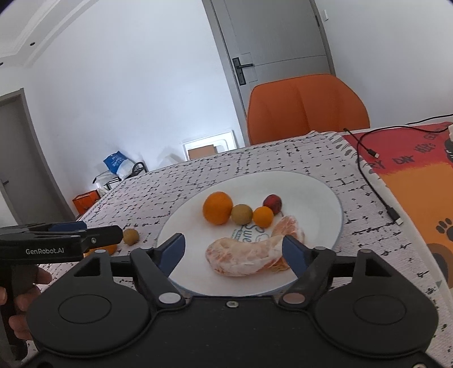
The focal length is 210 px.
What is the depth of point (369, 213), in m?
0.214
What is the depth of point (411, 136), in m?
0.366
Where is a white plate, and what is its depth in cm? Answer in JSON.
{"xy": [317, 195], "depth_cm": 23.1}
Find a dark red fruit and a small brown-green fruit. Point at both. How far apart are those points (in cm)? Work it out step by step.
Dark red fruit: pixel (272, 203), depth ~ 25.5 cm
Small brown-green fruit: pixel (241, 214), depth ~ 25.4 cm
Offset across the image ~ 4.0 cm
Depth offset = 25.5 - 25.4 = 0.1 cm
Total distance = sqrt(offset across the image**2 + depth offset**2) = sqrt(4.0**2 + 0.1**2) = 4.0 cm
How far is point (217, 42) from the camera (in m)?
1.391
